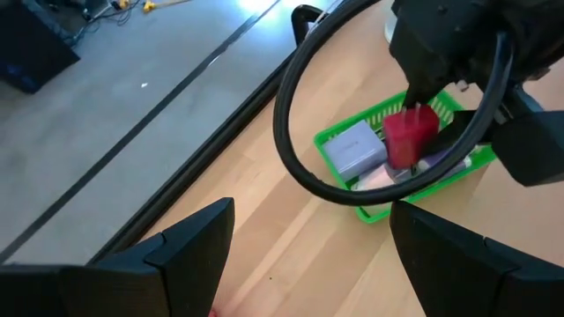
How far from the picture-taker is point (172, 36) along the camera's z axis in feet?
6.99

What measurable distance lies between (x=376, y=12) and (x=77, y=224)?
5.577 feet

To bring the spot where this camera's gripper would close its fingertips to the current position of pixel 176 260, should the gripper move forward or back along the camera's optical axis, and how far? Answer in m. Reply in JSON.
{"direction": "back", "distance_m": 0.046}

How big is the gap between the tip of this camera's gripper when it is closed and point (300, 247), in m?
0.22

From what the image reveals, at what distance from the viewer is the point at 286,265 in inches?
12.25

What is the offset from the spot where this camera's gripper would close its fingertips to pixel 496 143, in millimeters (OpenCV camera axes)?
(123, -30, 68)

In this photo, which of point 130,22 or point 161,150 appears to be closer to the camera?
point 161,150

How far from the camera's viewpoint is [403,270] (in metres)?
0.28

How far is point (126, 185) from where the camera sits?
5.044 feet

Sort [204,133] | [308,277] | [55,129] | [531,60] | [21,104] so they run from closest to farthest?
[531,60], [308,277], [204,133], [55,129], [21,104]

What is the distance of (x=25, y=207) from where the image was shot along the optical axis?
1618 mm

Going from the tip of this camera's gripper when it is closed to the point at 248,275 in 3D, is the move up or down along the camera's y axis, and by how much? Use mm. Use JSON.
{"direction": "down", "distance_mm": 107}

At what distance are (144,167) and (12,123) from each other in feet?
4.32

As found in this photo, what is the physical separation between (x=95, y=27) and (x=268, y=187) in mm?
2896

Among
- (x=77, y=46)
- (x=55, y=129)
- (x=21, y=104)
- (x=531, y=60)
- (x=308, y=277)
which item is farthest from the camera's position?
(x=77, y=46)

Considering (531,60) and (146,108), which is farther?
(146,108)

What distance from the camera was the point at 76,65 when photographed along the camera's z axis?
7.282 feet

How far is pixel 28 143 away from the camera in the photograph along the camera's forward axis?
6.211 feet

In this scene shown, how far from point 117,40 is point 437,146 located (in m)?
2.67

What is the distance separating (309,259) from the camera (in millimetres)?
309

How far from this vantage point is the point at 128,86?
1.95 m

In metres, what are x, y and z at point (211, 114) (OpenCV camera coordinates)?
(-0.428, -0.275, 1.659)

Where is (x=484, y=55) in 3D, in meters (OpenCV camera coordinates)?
(0.112, -0.059, 0.159)

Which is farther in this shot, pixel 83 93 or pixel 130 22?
pixel 130 22

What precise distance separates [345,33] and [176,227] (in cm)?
47.1

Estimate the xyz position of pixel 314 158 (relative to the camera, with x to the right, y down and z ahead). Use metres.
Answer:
(0.038, -0.003, 0.369)

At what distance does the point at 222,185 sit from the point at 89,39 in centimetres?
274.0
